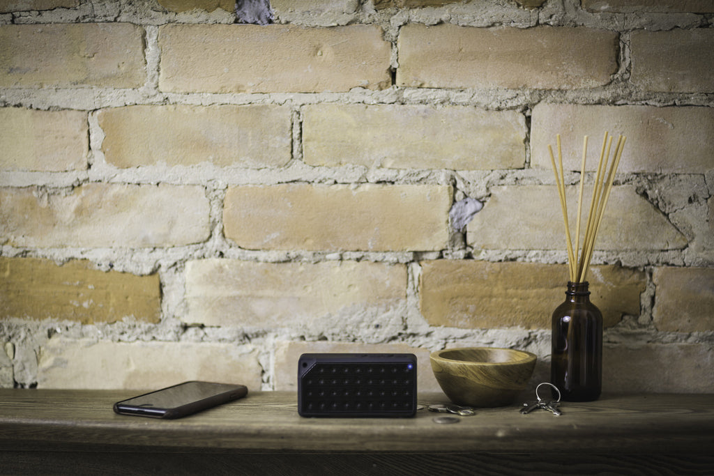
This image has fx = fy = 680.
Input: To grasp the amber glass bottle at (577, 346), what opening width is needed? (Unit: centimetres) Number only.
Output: 4.8
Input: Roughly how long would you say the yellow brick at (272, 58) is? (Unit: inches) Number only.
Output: 9.4
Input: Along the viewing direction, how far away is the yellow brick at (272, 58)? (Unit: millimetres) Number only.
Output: 723
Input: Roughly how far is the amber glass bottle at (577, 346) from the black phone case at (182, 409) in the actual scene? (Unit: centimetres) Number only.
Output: 37.4
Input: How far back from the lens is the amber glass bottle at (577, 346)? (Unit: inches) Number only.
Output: 25.6
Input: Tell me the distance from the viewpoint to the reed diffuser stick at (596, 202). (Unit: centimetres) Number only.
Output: 66.9
